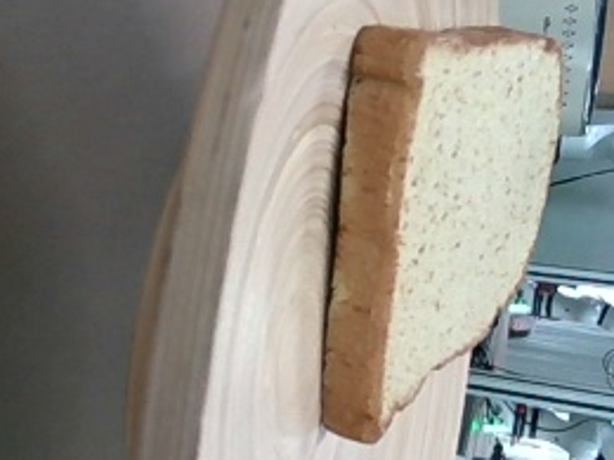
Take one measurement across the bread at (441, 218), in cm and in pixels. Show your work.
Real size ≈ 9.7 cm
Edges: (427, 375), (459, 29)
Size in the image = sqrt((459 - 427)^2 + (375 - 29)^2) = 347 px
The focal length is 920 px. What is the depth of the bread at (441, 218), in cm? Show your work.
Distance = focal length * real size / size in the image = 920 * 9.7 / 347 = 25.7 cm
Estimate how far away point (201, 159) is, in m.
0.112
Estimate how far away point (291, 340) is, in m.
0.216
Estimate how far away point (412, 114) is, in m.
0.213
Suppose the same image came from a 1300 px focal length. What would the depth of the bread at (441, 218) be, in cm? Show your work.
Distance = focal length * real size / size in the image = 1300 * 9.7 / 347 = 36.3 cm
